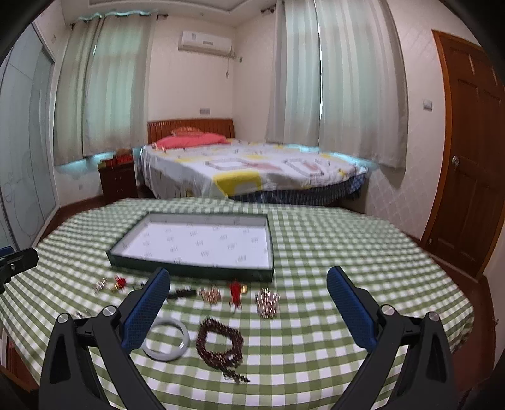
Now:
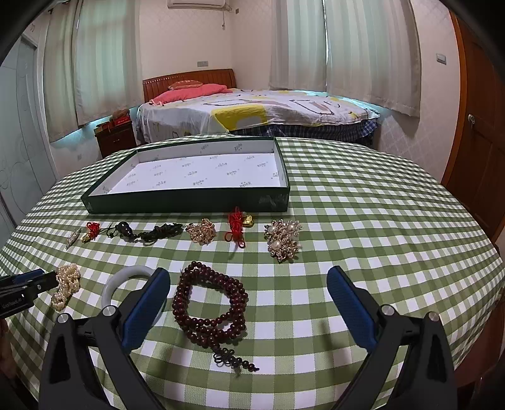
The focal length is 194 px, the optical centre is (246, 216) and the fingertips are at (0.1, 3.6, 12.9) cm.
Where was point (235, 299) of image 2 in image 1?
[235, 341]
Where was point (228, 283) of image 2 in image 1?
[231, 332]
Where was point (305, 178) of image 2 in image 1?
[288, 252]
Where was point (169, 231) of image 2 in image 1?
[187, 293]
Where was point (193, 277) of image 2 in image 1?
[208, 327]
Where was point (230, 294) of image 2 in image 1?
[232, 338]
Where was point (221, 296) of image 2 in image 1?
[226, 339]
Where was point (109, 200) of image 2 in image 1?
[132, 261]
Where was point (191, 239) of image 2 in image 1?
[203, 300]
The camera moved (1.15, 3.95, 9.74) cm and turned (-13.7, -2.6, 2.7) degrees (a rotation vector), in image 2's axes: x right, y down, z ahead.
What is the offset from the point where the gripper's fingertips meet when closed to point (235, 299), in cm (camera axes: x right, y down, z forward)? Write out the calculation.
Match in image 1: (235, 341)
Lens distortion: too large to triangulate
Depth by eye ≈ 14.0 cm
Right of the camera ≈ -0.9 cm
Down from the camera ≈ 6.4 cm
From the fingertips = (right, down, depth) − fingertips = (-0.9, 6.4, 14.0) − (0.1, 3.6, 12.9) = (-1.0, 2.8, 1.1) cm
Between the fingers? no
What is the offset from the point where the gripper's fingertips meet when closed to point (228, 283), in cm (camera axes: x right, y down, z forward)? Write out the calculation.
Match in image 1: (231, 332)
Lens distortion: too large to triangulate
Depth by eye ≈ 15.1 cm
Right of the camera ≈ -1.5 cm
Down from the camera ≈ 5.5 cm
From the fingertips = (right, down, depth) − fingertips = (-1.5, 5.5, 15.1) − (0.1, 3.6, 12.9) = (-1.6, 1.9, 2.2) cm
Between the fingers? no
